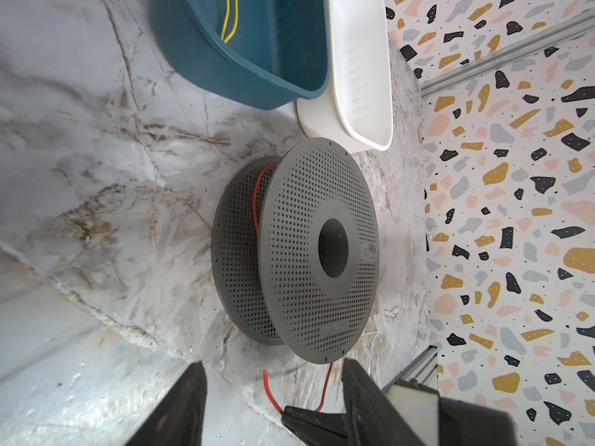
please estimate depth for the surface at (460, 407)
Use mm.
116 mm
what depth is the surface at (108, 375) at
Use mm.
150 mm
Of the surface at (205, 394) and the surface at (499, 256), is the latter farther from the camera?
yes
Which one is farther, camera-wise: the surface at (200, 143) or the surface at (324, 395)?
the surface at (324, 395)
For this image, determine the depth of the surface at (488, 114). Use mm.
746 mm
